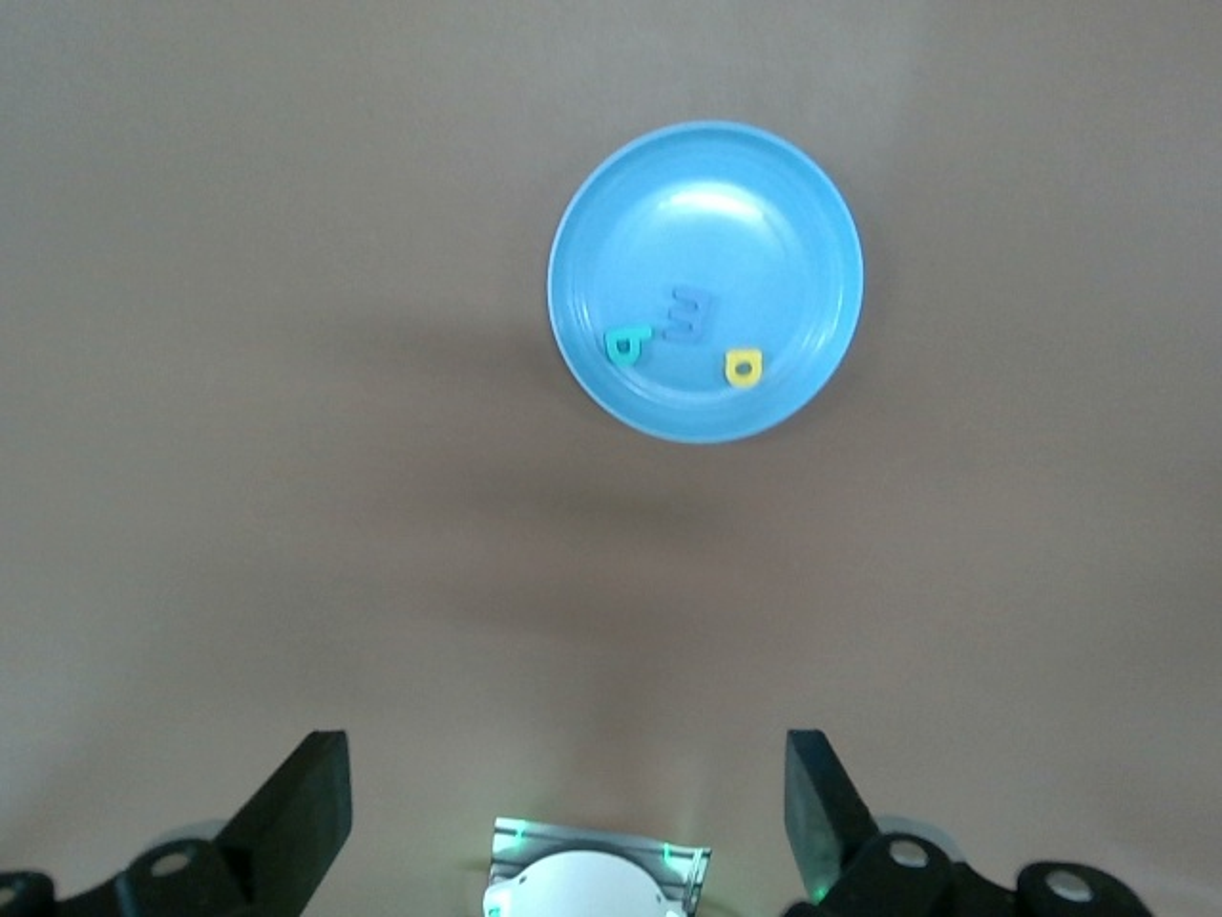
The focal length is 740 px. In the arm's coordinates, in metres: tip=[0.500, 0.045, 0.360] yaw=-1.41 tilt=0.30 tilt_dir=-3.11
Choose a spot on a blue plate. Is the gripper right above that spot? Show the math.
Blue plate: at (707, 211)
Going straight down, the gripper lands at: (620, 358)
Gap right in the image ~ 0.056 m
Gap up in the image ~ 0.091 m
Image right, in the arm's axes = (cos(yaw), sin(yaw)) = (cos(-1.41), sin(-1.41)) = (0.160, -0.987)
Image up, in the arm's axes = (-sin(yaw), cos(yaw)) = (0.987, 0.160)
Move = gap right * image right + gap up * image up = 0.056 * (0.160, -0.987) + 0.091 * (0.987, 0.160) = (0.099, -0.041) m
New position = tip + move = (0.500, 0.045) + (0.099, -0.041) = (0.599, 0.004) m
Length of the move = sqrt(0.099**2 + (-0.041)**2) = 0.107 m
Lined up (within 0.02 m)? 0.107 >= 0.02, so no
